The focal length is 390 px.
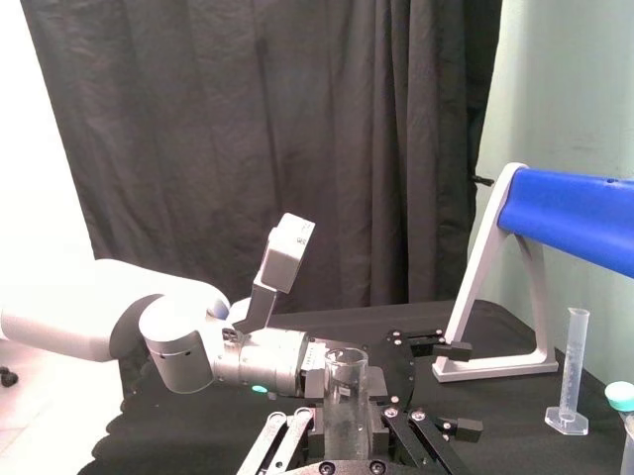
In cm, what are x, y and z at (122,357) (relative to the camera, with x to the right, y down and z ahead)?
(-19.5, 11.2, 38.1)

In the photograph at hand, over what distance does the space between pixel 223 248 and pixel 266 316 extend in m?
0.982

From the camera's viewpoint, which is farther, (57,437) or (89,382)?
(89,382)

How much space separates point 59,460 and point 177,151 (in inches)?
45.10

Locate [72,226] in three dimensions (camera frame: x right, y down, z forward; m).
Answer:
(-0.901, -0.065, 1.405)

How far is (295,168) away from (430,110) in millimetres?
474

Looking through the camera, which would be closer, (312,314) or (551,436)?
(551,436)

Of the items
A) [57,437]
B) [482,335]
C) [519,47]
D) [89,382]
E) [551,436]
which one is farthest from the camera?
[89,382]

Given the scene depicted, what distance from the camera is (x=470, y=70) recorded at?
0.964 meters

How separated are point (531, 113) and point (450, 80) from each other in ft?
1.194

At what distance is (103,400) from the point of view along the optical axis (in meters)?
1.626

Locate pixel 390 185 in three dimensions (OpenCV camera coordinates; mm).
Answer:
(172, -144, 962)

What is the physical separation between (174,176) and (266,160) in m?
0.298

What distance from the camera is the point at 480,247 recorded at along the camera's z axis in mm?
468

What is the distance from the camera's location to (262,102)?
111.0cm

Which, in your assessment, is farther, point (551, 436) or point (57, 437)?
point (57, 437)

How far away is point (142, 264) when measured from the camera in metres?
1.295

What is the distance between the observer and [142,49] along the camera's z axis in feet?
3.639

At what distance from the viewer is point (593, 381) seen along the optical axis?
1.602 ft

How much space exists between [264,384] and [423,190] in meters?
0.602

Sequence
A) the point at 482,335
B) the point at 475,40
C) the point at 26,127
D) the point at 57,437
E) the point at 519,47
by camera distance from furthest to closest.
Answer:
the point at 57,437
the point at 26,127
the point at 519,47
the point at 475,40
the point at 482,335

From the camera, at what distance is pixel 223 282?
128.5 cm

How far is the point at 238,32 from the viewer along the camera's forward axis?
1.067 meters
